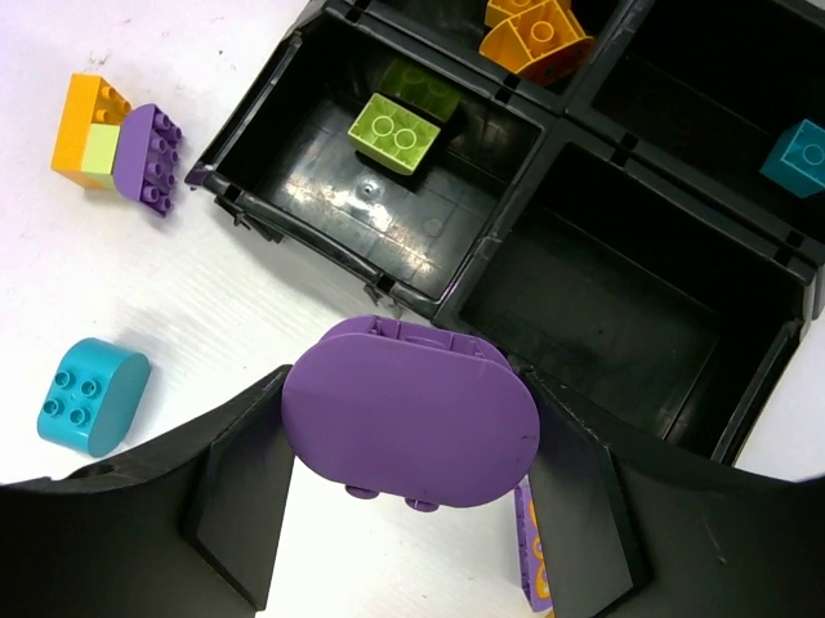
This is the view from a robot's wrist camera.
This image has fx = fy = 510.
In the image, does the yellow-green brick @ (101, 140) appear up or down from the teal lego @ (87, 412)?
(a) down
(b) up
(b) up
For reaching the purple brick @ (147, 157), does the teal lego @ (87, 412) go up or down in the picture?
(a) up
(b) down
(a) up
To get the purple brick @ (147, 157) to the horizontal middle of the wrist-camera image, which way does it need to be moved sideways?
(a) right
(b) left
(a) right
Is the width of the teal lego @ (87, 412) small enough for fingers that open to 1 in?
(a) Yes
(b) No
(b) No
